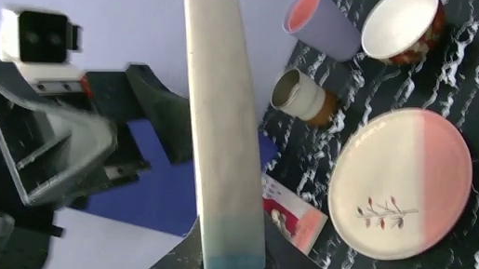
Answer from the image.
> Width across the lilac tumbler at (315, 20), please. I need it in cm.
7.4 cm.
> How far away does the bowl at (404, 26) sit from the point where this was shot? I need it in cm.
54.4 cm.
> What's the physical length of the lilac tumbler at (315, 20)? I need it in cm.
14.3 cm.
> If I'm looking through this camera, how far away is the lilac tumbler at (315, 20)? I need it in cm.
58.3 cm.
